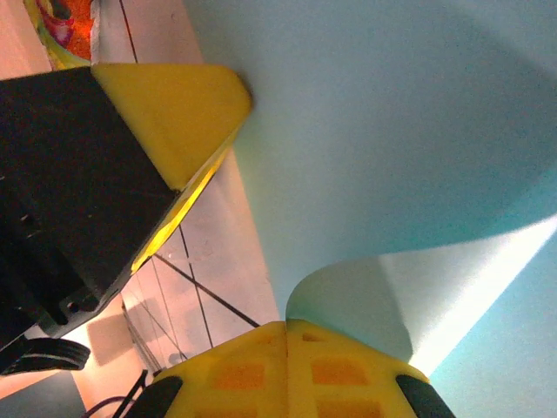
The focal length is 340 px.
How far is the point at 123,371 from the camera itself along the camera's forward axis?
2.181ft

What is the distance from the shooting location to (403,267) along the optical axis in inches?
3.06

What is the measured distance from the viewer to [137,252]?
86 mm

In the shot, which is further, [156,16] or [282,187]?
[156,16]

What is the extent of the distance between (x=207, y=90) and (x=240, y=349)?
2.65 inches

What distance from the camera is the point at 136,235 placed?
8.5 cm

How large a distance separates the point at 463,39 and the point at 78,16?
20.9 centimetres

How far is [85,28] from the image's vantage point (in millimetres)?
195

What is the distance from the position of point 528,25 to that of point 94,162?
8.6 cm

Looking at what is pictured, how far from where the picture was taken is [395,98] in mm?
67

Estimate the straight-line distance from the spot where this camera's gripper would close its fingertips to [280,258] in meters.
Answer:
0.033

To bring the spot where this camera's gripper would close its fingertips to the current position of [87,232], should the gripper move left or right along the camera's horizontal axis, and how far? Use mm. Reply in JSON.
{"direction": "left", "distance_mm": 49}

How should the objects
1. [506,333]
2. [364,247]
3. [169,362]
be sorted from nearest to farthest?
[506,333], [364,247], [169,362]

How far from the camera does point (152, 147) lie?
0.081 m

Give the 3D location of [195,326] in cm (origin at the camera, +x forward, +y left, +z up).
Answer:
(24.4, 5.9, -8.1)

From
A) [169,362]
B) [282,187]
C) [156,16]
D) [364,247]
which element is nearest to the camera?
[364,247]

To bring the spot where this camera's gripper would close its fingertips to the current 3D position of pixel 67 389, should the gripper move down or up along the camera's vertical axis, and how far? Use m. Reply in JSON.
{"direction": "down", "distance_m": 0.281}

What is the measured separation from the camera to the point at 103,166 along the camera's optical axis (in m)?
0.081

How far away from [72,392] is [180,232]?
1.966 ft

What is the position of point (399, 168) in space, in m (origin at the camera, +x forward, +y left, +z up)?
(0.071, -0.025, 0.009)

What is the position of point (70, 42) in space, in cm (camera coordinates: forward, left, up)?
(20.0, 12.2, 10.0)

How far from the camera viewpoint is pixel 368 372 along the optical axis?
0.212ft

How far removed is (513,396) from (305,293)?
62mm

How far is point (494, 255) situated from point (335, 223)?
39mm

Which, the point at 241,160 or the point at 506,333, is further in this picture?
the point at 241,160

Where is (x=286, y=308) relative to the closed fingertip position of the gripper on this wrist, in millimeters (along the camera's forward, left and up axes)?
(27, -1, 1)

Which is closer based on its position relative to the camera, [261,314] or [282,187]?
[282,187]
